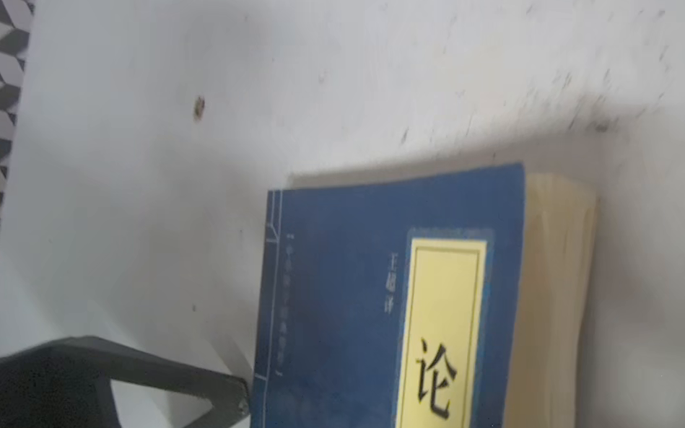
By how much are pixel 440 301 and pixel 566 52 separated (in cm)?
7.0

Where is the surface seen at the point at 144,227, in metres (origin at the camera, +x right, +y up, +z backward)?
(-0.106, -0.008, -0.290)

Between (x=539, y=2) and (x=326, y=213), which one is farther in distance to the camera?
(x=326, y=213)

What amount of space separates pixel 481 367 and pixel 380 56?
10.9 centimetres

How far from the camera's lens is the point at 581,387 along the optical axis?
112mm

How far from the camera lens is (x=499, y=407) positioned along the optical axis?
0.326 feet

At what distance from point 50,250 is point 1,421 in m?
0.251

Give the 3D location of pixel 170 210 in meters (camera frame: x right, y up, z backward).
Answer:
(-0.086, 0.001, -0.270)

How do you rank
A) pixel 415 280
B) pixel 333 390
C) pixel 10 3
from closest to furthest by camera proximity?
pixel 415 280 < pixel 333 390 < pixel 10 3

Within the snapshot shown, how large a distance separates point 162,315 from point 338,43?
0.518 feet

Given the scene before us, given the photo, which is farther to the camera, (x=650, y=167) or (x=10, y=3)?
(x=10, y=3)

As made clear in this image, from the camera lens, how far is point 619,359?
0.350 ft

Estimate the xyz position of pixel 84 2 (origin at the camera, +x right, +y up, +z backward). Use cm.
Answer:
(-19.5, 15.3, -42.1)

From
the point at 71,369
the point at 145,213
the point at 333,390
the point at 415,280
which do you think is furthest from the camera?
the point at 145,213

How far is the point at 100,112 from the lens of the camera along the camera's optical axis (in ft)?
1.178

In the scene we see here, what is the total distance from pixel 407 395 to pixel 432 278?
0.030m

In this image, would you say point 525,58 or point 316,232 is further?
point 316,232

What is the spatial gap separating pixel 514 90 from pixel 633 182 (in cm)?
4.2

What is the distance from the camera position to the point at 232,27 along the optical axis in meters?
0.247

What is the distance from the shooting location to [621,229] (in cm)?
10.9

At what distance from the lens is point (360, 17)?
18.3 centimetres

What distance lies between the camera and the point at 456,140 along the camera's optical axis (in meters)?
0.145

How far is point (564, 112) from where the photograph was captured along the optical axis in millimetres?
122
